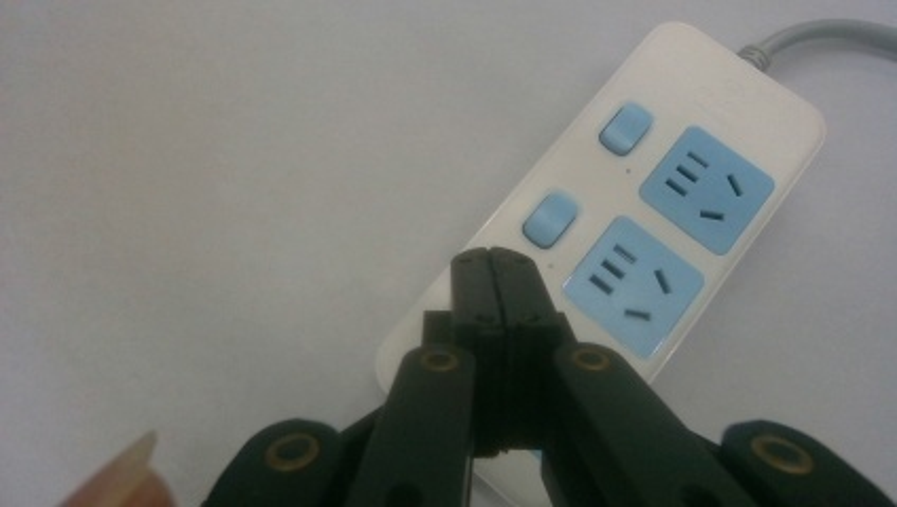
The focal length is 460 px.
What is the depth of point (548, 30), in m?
0.196
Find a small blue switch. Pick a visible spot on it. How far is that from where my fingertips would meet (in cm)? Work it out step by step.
Where the fingertips would meet: pixel (484, 280), depth ≈ 11.2 cm
Small blue switch: pixel (553, 216), depth ≈ 14.7 cm
Forward = object depth - fingertip depth = 14.7 - 11.2 = 3.5 cm
Right of the fingertips ≈ 2.5 cm
Down from the fingertips ≈ -1.8 cm
Straight-line distance = √(forward² + right² + down²) = √(3.5² + 2.5² + (-1.8)²) = 4.7 cm
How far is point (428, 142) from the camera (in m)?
0.186
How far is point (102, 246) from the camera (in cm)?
17.7
